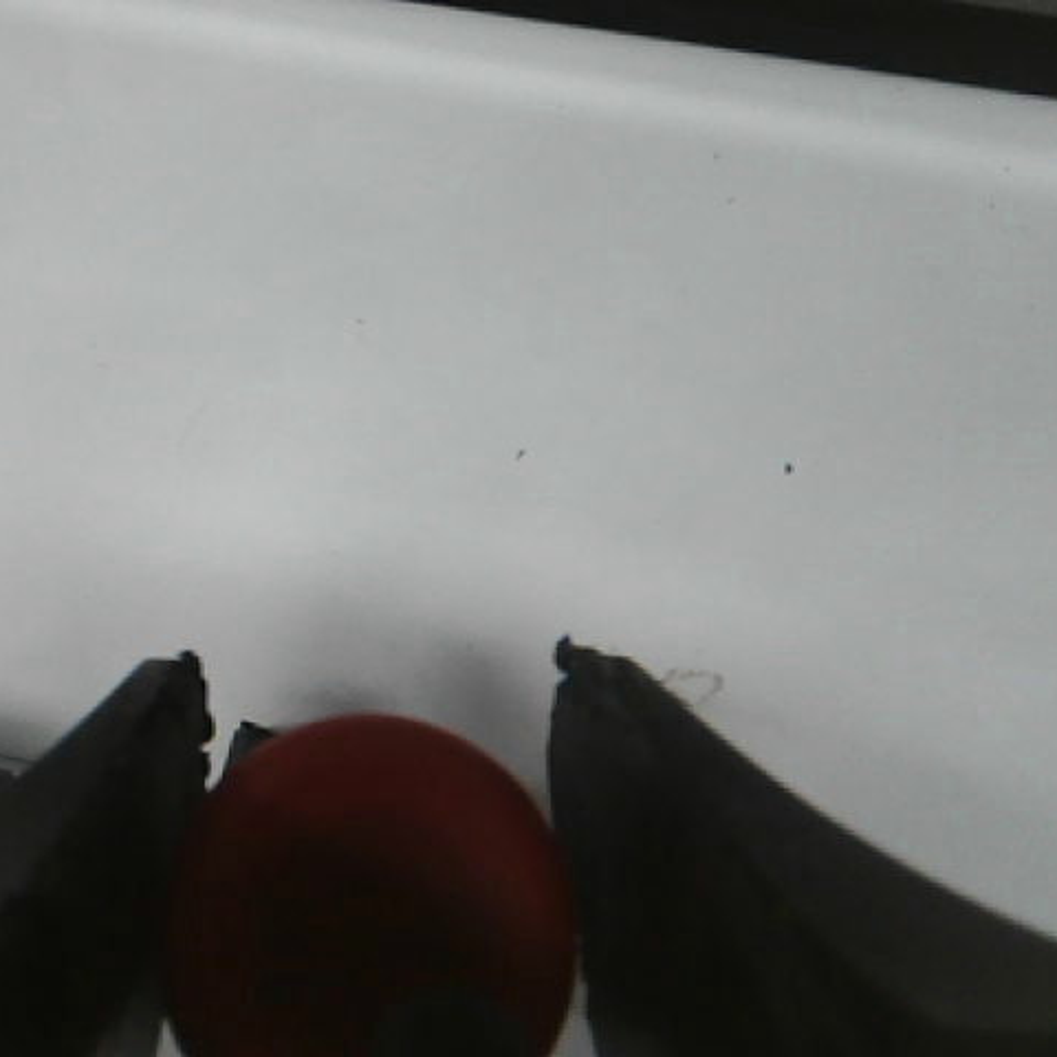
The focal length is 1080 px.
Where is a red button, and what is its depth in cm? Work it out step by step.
Pixel: (371, 879)
Endpoints: (177, 886), (567, 886)
Apparent span = 567 − 177 = 390 px
Actual span ≈ 3.7 cm
Distance from the camera = focal length × actual span ÷ apparent span = 1080 × 3.7 ÷ 390 = 10.2 cm
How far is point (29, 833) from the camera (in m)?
0.082
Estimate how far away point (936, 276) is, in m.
0.189
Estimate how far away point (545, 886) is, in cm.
10.3
